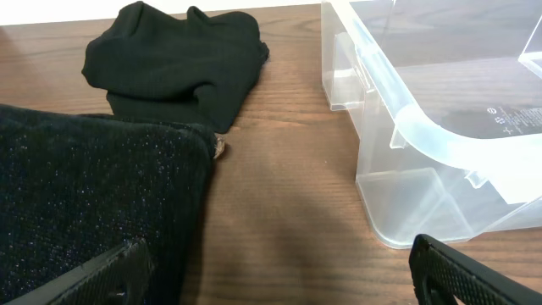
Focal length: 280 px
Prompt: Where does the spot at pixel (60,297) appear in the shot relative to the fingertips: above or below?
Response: below

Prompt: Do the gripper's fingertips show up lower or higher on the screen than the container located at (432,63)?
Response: lower

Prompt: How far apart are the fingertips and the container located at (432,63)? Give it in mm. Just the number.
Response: 390

